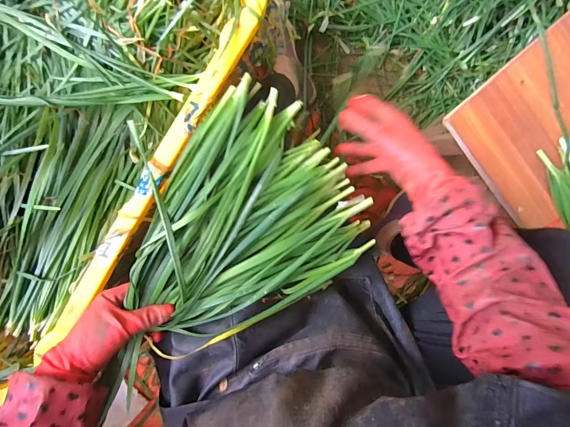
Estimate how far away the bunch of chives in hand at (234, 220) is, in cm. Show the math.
Edge pixels: (298, 100), (168, 330)
Physical size ≈ 31.8 cm
Apparent size = √((298 - 168)² + (330 - 100)²) = 264 px
Focal length ≈ 320 px
Depth = focal length · physical size / apparent size = 320 · 31.8 / 264 = 38.5 cm
